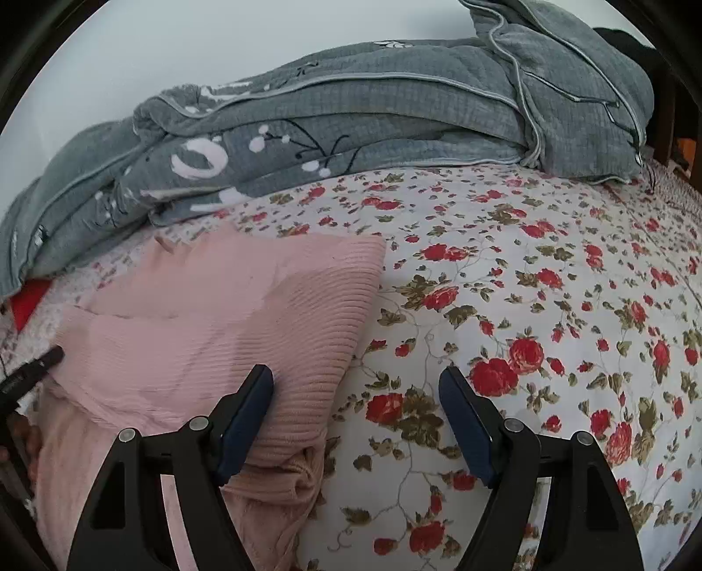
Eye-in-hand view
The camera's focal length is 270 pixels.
please estimate depth for the spot at pixel [392, 168] 30.8 cm.
Point to a rumpled grey quilt, then give the depth in centimetres. Write missing for anything that's not in the picture. [352, 117], 27.7 cm
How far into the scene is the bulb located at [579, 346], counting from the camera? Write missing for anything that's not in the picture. missing
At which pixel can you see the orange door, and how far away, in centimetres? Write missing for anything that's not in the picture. missing
